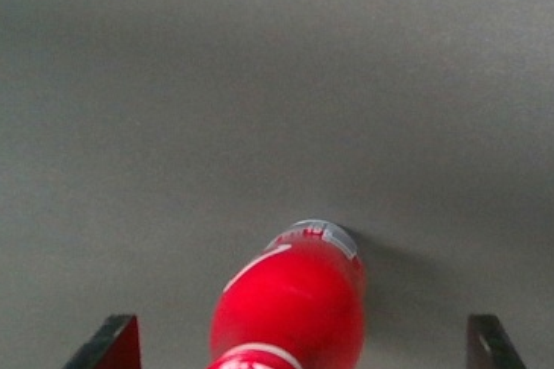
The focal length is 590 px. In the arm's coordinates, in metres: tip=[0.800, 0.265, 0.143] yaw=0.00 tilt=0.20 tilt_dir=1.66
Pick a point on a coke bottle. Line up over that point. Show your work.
Coke bottle: at (281, 363)
Going straight down, the gripper lands at: (296, 327)
Gap right in the picture ≈ -0.002 m
Gap up in the picture ≈ -0.004 m
Picture right, in the arm's axes = (cos(yaw), sin(yaw)) = (cos(0.00), sin(0.00)) = (1.000, 0.000)
Picture up, in the arm's axes = (-sin(yaw), cos(yaw)) = (0.000, 1.000)
Move = gap right × picture right + gap up × picture up = -0.002 × (1.000, 0.000) + (-0.004) × (0.000, 1.000) = (-0.002, -0.004) m
Goal = tip + move = (0.800, 0.265) + (-0.002, -0.004) = (0.798, 0.261) m
Length of the move = √((-0.002)² + (-0.004)²) = 0.004 m
Lined up to begin with (within 0.02 m)? 0.004 < 0.02, so yes
